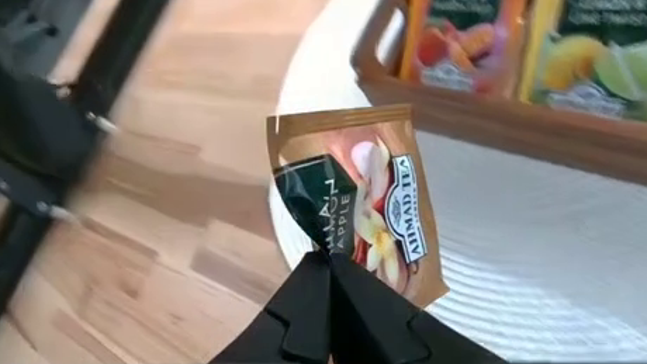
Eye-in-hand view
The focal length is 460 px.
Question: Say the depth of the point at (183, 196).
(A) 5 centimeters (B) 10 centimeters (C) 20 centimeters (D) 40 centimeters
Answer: D

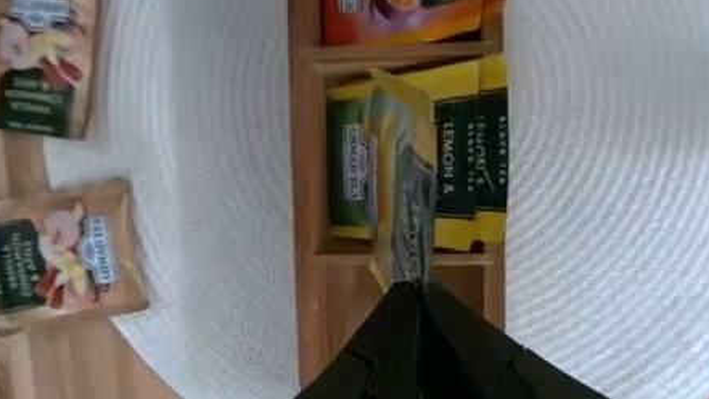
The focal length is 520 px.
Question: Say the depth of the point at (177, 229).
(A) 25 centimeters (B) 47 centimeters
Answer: A

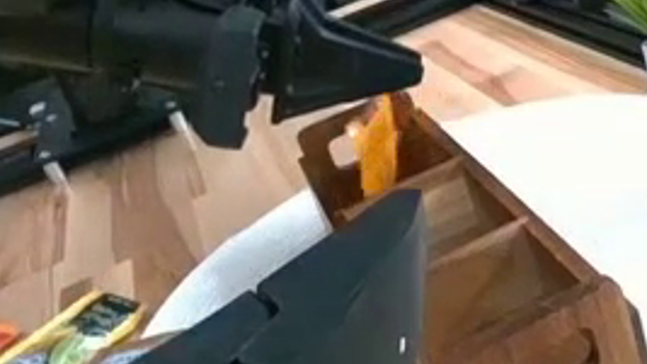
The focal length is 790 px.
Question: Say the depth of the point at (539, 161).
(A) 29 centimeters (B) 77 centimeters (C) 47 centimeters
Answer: C

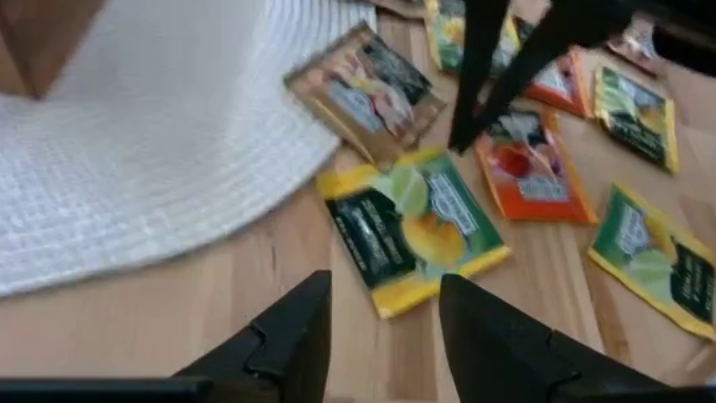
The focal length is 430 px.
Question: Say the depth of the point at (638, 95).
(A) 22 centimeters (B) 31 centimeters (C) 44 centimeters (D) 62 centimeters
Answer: B

